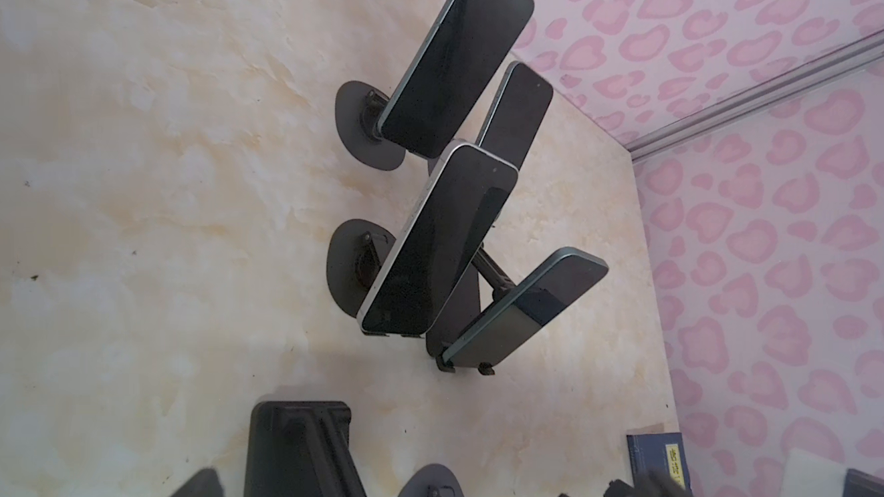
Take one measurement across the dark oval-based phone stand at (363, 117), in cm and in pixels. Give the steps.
Actual size ≈ 8.4 cm
Edge pixels: (351, 81), (381, 169)
Size in the image = sqrt((381 - 351)^2 + (169 - 81)^2) = 93 px
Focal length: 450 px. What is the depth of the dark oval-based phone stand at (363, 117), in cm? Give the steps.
Distance = focal length * actual size / size in the image = 450 * 8.4 / 93 = 40.6 cm
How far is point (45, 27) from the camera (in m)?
0.268
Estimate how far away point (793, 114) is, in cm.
76.3
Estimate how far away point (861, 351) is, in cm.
64.5
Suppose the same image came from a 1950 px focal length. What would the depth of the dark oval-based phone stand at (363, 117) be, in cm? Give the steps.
Distance = focal length * actual size / size in the image = 1950 * 8.4 / 93 = 176.1 cm
